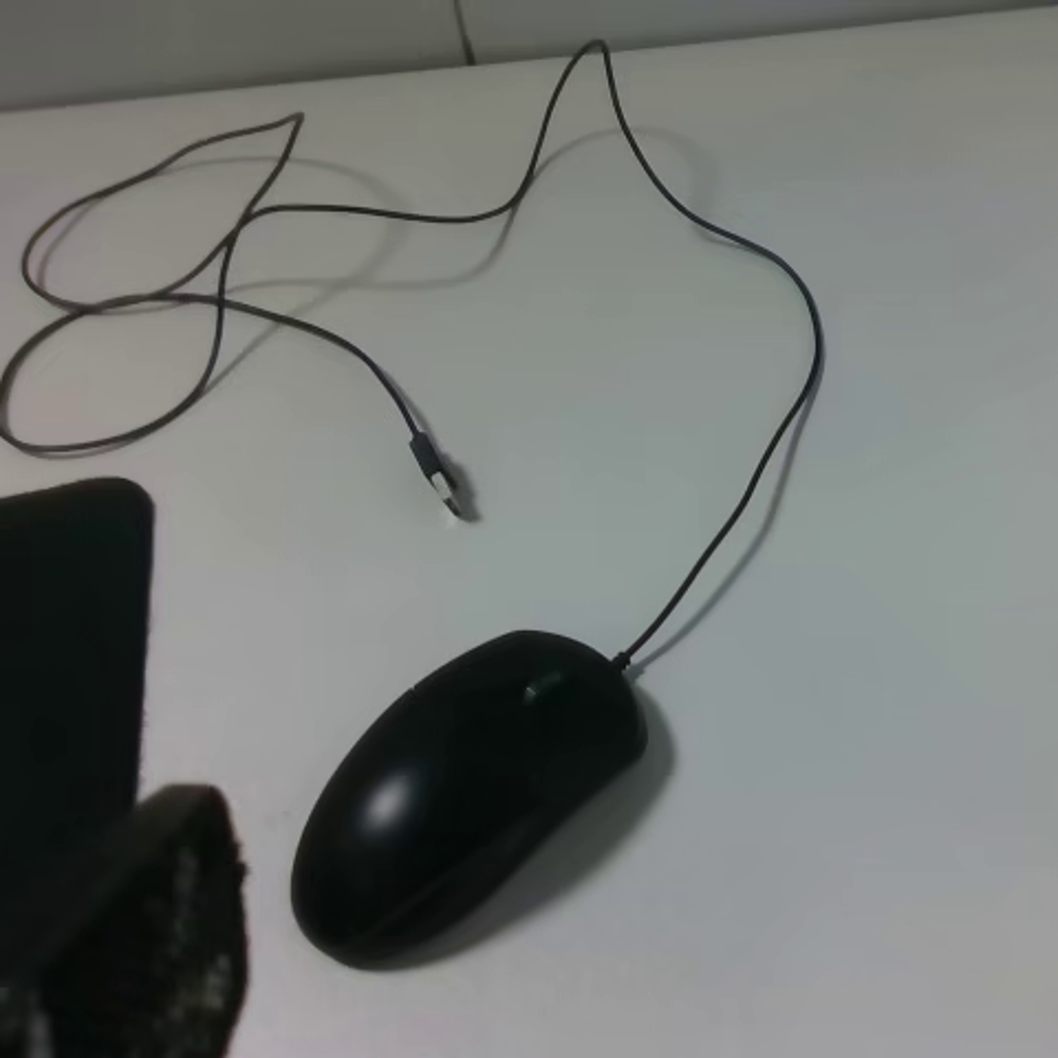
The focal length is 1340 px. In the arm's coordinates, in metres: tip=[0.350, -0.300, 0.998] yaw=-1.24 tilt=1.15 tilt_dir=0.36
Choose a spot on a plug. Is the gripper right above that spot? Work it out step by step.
Plug: pixel (444, 481)
Where the gripper would land: below the image
Error right in the image: about -0.100 m
Error up in the image: about 0.276 m
Image right, in the arm's axes = (cos(yaw), sin(yaw)) = (cos(-1.24), sin(-1.24)) = (0.325, -0.946)
Image up, in the arm's axes = (-sin(yaw), cos(yaw)) = (0.946, 0.325)
Move = error right * image right + error up * image up = -0.100 * (0.325, -0.946) + 0.276 * (0.946, 0.325) = (0.229, 0.184) m
Goal = tip + move = (0.350, -0.300) + (0.229, 0.184) = (0.579, -0.116) m
Distance to move = sqrt(0.229^2 + 0.184^2) = 0.294 m
Lined up (within 0.02 m)? 0.294 >= 0.02, so no
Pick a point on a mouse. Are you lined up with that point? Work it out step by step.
Mouse: pixel (472, 794)
Where the gripper would land: below the image
Error right in the image: about -0.074 m
Error up in the image: about 0.139 m
Image right, in the arm's axes = (cos(yaw), sin(yaw)) = (cos(-1.24), sin(-1.24)) = (0.325, -0.946)
Image up, in the arm's axes = (-sin(yaw), cos(yaw)) = (0.946, 0.325)
Move = error right * image right + error up * image up = -0.074 * (0.325, -0.946) + 0.139 * (0.946, 0.325) = (0.107, 0.115) m
Goal = tip + move = (0.350, -0.300) + (0.107, 0.115) = (0.457, -0.185) m
Distance to move = sqrt(0.107^2 + 0.115^2) = 0.157 m
Lined up (within 0.02 m)? 0.157 >= 0.02, so no
